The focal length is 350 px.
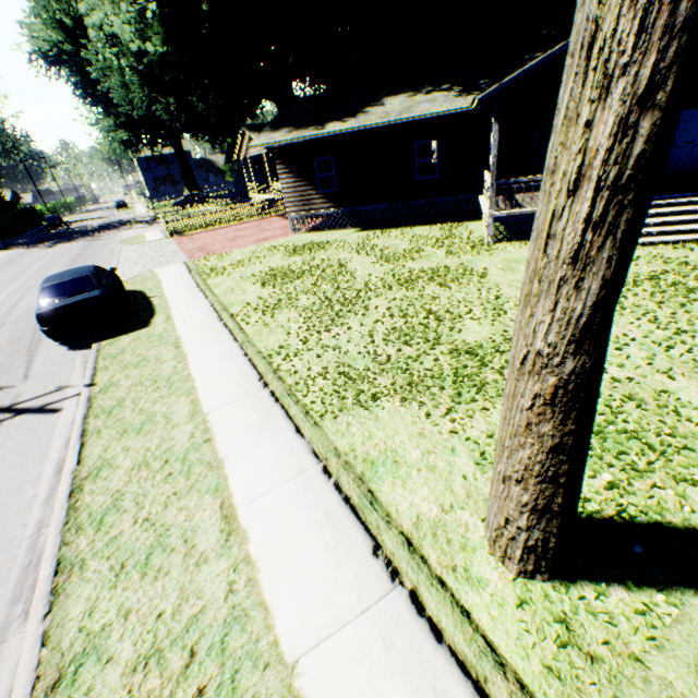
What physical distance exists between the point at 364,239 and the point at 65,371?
40.2ft

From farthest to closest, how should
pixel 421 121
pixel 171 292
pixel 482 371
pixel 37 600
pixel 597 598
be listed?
1. pixel 421 121
2. pixel 171 292
3. pixel 482 371
4. pixel 37 600
5. pixel 597 598

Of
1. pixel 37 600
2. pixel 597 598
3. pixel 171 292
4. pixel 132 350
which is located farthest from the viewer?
pixel 171 292

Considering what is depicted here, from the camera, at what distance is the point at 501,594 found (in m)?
3.16

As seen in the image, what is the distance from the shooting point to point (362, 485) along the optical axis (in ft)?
14.2

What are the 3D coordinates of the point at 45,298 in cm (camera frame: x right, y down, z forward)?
(-839, -140, 964)

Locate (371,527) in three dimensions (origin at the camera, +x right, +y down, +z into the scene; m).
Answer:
(0.24, 1.93, 3.79)

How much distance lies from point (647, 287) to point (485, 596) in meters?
8.23

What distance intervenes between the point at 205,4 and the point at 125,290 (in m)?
12.9

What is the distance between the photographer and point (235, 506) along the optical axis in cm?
427

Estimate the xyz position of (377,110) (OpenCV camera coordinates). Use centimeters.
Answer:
(132, -1087, 1591)

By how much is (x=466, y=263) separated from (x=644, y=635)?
9.97m

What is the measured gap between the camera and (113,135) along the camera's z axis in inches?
2079

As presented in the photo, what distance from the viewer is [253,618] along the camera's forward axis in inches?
125

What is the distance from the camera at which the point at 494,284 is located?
9.41 meters

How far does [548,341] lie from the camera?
2166 millimetres

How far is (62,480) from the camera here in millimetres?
5082

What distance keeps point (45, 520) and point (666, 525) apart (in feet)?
24.0

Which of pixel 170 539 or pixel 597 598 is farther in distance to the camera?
pixel 170 539

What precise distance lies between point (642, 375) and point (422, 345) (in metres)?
3.54

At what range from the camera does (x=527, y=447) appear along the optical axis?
260cm

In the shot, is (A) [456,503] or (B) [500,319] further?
(B) [500,319]

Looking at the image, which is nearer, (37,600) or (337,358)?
(37,600)
